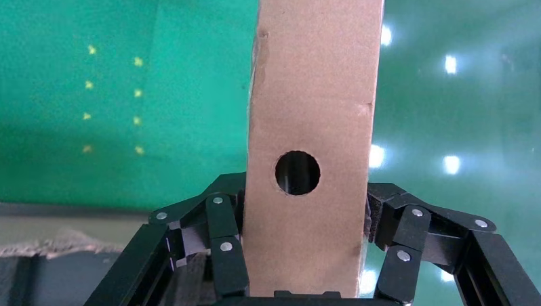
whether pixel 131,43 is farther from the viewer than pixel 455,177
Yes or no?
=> no
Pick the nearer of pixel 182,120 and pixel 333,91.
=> Pixel 333,91 is closer to the camera.
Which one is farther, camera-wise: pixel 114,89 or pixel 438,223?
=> Farther: pixel 114,89
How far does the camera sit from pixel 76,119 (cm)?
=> Looks like 48.4 cm.
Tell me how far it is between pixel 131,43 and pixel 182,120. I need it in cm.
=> That's roughly 15.6 cm.
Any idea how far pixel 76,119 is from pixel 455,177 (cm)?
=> The distance is about 90.7 cm.
